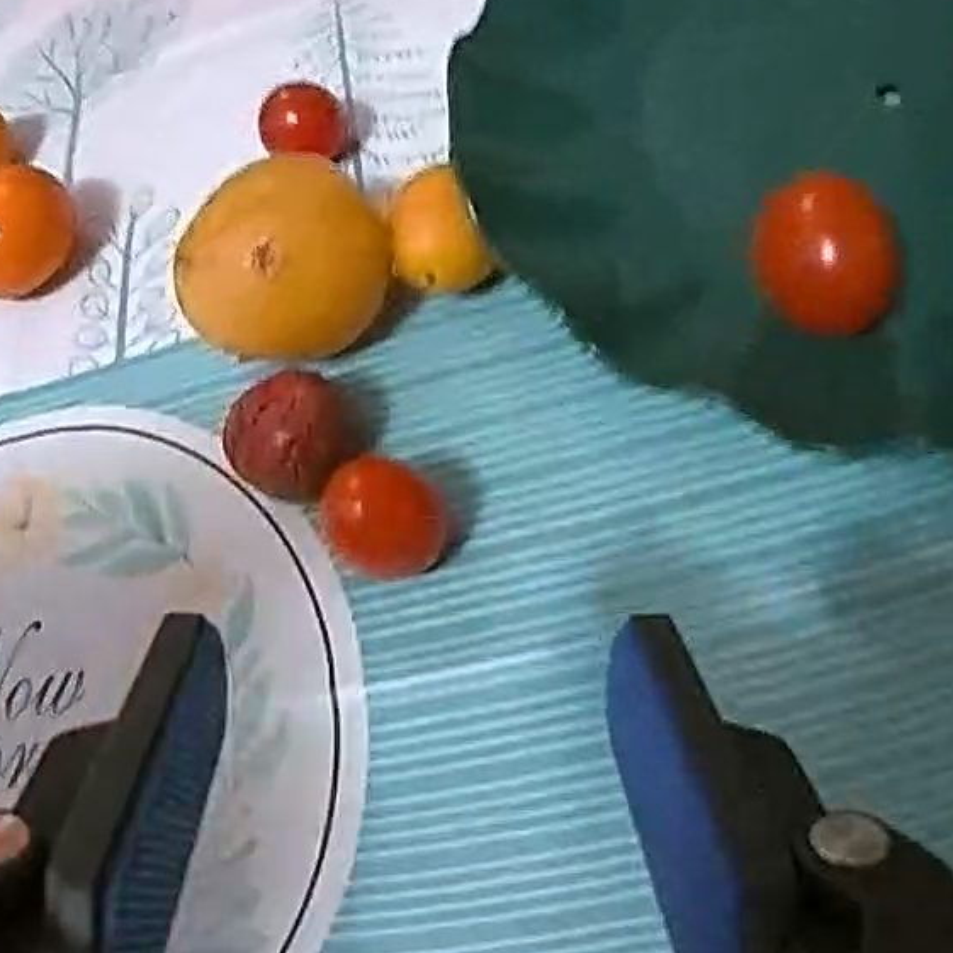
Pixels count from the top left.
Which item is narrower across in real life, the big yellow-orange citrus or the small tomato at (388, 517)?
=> small tomato
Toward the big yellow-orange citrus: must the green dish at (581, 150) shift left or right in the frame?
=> left
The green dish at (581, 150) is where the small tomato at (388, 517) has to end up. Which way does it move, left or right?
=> right
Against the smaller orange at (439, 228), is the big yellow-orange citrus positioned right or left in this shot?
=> left
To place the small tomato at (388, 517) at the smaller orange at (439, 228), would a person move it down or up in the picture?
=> up
